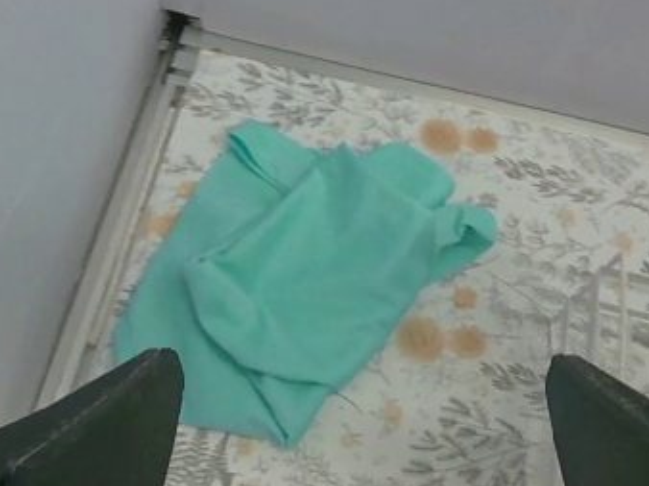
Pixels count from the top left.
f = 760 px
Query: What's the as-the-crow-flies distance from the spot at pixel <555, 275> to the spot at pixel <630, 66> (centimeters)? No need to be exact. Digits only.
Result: 21
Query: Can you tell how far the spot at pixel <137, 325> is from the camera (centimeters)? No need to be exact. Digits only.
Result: 58
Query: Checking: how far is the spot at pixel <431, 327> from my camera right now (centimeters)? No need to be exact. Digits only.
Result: 62
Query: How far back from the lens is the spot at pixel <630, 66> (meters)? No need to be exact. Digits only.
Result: 0.68
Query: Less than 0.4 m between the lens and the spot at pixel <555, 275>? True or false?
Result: False
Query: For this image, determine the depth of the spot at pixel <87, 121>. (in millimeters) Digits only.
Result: 602
